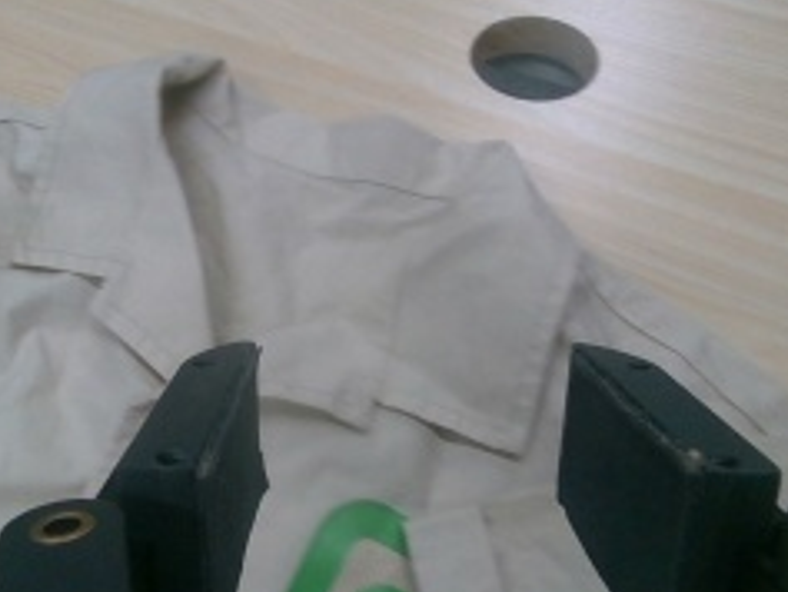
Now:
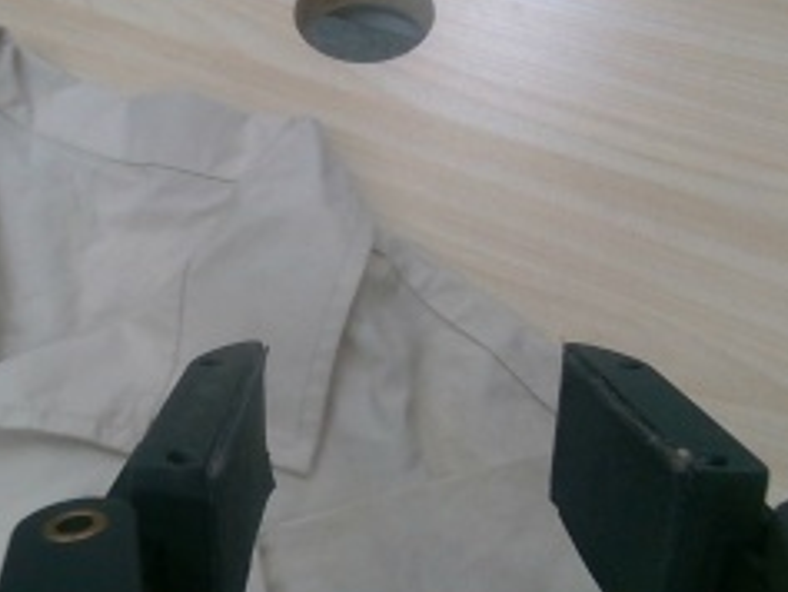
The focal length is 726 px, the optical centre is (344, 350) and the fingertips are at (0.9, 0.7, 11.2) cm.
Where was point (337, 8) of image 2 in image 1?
[499, 55]
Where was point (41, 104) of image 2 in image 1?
[249, 128]
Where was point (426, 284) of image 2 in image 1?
[615, 294]
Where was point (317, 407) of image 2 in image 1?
[532, 394]
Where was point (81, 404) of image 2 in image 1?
[317, 381]
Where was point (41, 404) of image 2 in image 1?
[284, 378]
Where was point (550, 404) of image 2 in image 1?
[740, 405]
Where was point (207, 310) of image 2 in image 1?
[424, 306]
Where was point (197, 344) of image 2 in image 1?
[414, 335]
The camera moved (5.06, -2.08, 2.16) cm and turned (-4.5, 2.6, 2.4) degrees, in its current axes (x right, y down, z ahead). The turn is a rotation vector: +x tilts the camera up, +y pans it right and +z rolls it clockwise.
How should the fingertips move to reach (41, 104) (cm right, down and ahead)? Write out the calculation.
Match in image 1: (249, 128)
Lens distortion: small
Without the rotation = (249, 128) rotated by (4.5, -2.6, -2.4) degrees = (201, 67)
Parallax in x = 201 - 41 = 160 px
Pixels from centre = 201 - 344 = -143 px
Depth = (focal length × move right - pixels from centre × move ahead) / parallax = (726 × 5.06 - (-143) × 2.16) / 160 = (3673.56 - (-308.88)) / 160 = 3982.44 / 160 = 24.9 cm
Right of the camera = (x - centre x) × depth / focal length = (41 - 344) × 24.9 / 726 = -10.4 cm
Down from the camera = (y - centre y) × depth / focal length = (104 - 350) × 24.9 / 726 = -8.4 cm
From the fingertips = (right, down, depth) - fingertips = (-10.4, -8.4, 24.9) - (0.9, 0.7, 11.2) = (-11.3, -9.1, 13.7) cm
Between the fingers? no
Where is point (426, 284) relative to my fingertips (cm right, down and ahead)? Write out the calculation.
Match in image 1: (615, 294)
Lens distortion: small
Without the rotation = (615, 294) rotated by (4.5, -2.6, -2.4) degrees = (577, 227)
Parallax in x = 577 - 426 = 151 px
Pixels from centre = 577 - 344 = 233 px
Depth = (focal length × move right - pixels from centre × move ahead) / parallax = (726 × 5.06 - 233 × 2.16) / 151 = (3673.56 - 503.28) / 151 = 3170.28 / 151 = 21.0 cm
Right of the camera = (x - centre x) × depth / focal length = (426 - 344) × 21.0 / 726 = 2.4 cm
Down from the camera = (y - centre y) × depth / focal length = (284 - 350) × 21.0 / 726 = -1.9 cm
From the fingertips = (right, down, depth) - fingertips = (2.4, -1.9, 21.0) - (0.9, 0.7, 11.2) = (1.5, -2.6, 9.8) cm
Between the fingers? no
